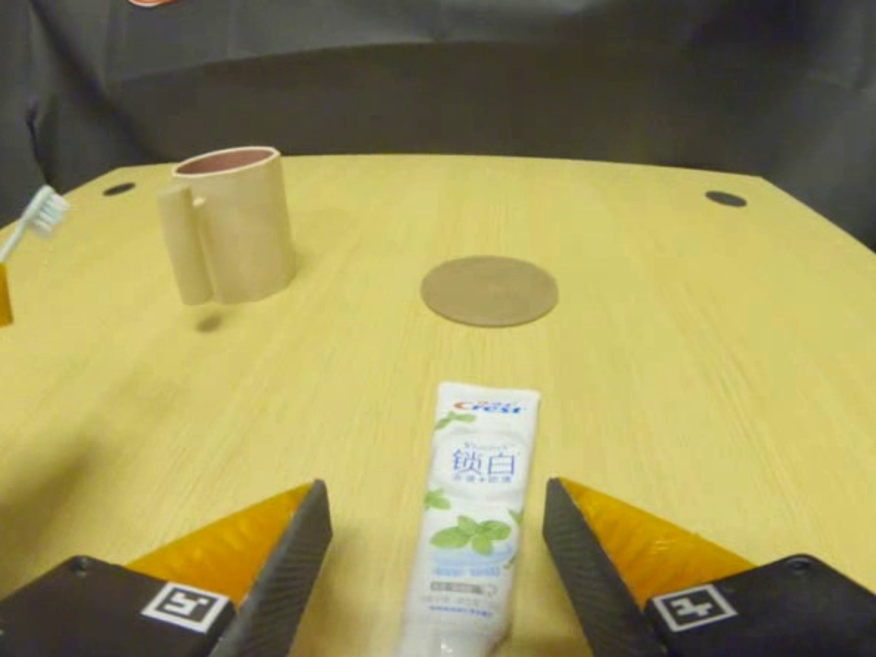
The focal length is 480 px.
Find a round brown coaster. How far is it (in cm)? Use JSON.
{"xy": [487, 289], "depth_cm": 32.4}
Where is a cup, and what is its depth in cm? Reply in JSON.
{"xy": [228, 224], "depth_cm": 27.9}
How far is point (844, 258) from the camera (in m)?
0.360
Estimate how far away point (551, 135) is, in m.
0.618
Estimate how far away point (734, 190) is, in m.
0.533
